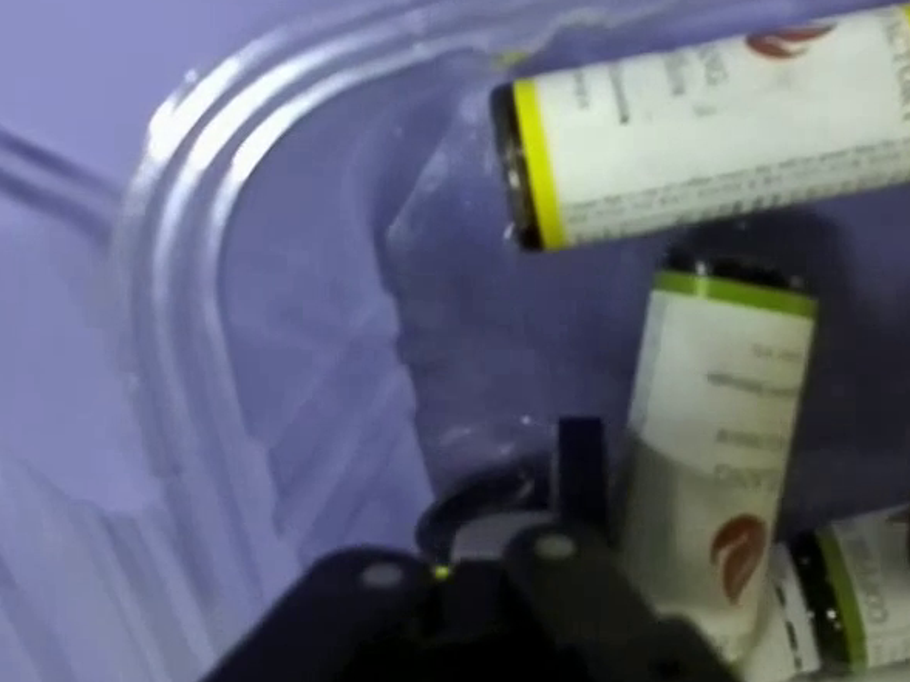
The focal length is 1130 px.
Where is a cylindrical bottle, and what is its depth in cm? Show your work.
Pixel: (830, 109)
Opposite edges: (781, 30), (814, 199)
Apparent size = √((814 − 781)² + (199 − 30)²) = 172 px
Actual size ≈ 2.3 cm
Depth = focal length × actual size ÷ apparent size = 1130 × 2.3 ÷ 172 = 15.1 cm
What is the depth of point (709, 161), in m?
0.15
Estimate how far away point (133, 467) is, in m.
0.18
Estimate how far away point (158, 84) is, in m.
0.16
